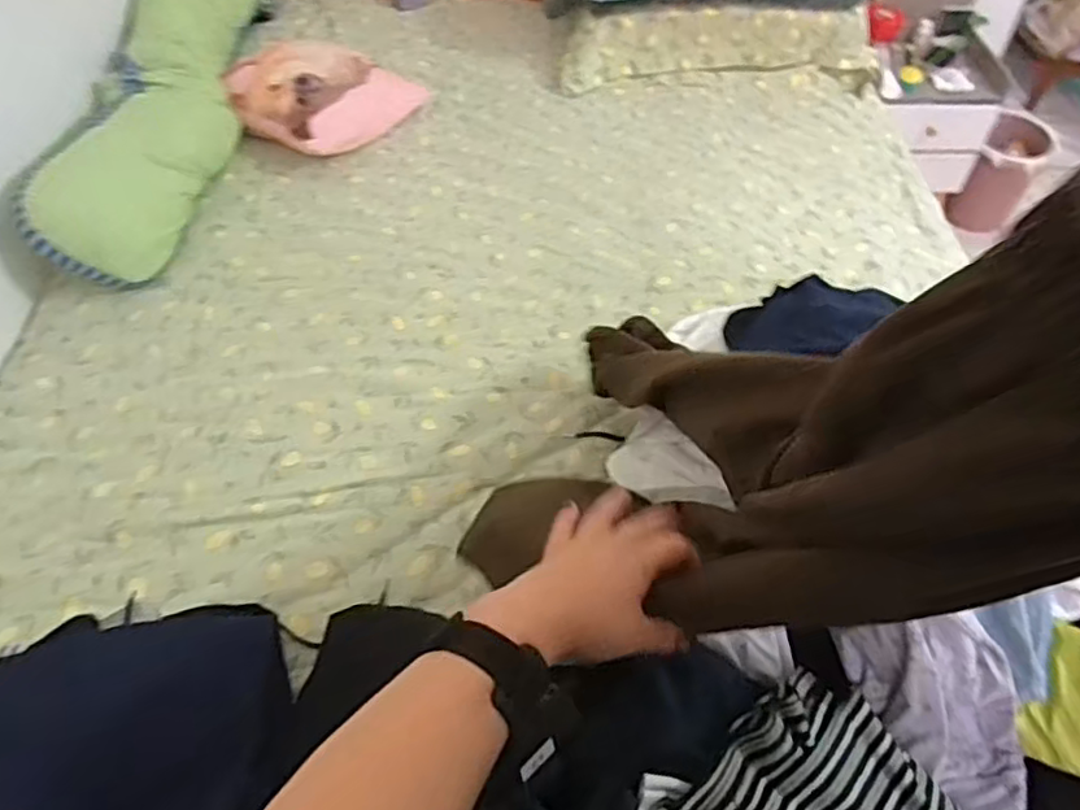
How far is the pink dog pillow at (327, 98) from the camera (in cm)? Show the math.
Edges: (236, 62), (400, 125)
Physical span ≈ 30.8 cm
Apparent span = √((400 - 236)² + (125 - 62)²) = 176 px
Focal length ≈ 730 px
Depth = focal length × physical span / apparent span = 730 × 30.8 / 176 = 127.8 cm
